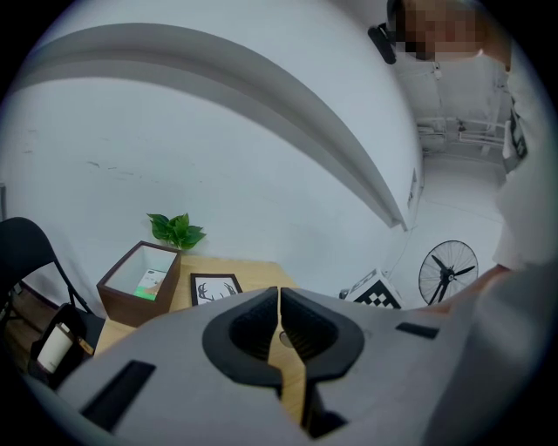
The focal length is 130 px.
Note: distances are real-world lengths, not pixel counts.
**How far from the spot at x=273, y=239 is the spot at x=332, y=133? Reply in plain English.**
Between the spot at x=332, y=133 and the spot at x=273, y=239, the distance is 64.1 centimeters.

**How far from the spot at x=371, y=293 is the spot at x=166, y=294? Reply in plain English.**
Between the spot at x=166, y=294 and the spot at x=371, y=293, the distance is 38.5 centimeters.

**How far from the spot at x=342, y=196 is the spot at x=364, y=145? Reply in plain English.**
Between the spot at x=364, y=145 and the spot at x=342, y=196, the distance is 35.4 centimeters.

**How far away does the spot at x=229, y=304 sit from the point where this was shot? Reply in plain English.**
In this image, the depth of the spot at x=229, y=304 is roughly 7.6 centimeters.

**Can you tell how far the spot at x=371, y=293 is from the camera? Reply in plain English.**
The spot at x=371, y=293 appears at a camera distance of 13.9 centimeters.

**Of the spot at x=166, y=294 and the spot at x=332, y=133, which sits deeper in the scene? Reply in plain English.**
Of the two, the spot at x=166, y=294 and the spot at x=332, y=133, the farther is the spot at x=332, y=133.

**How far does the camera sit from the spot at x=364, y=145? Reply in plain English.**
From the look of it, the spot at x=364, y=145 is 58.5 centimeters from the camera.

**Is it the spot at x=342, y=196 or the spot at x=273, y=239 that's closer to the camera? Reply in plain English.**
From the camera's viewpoint, the closer of the spot at x=342, y=196 and the spot at x=273, y=239 is the spot at x=273, y=239.

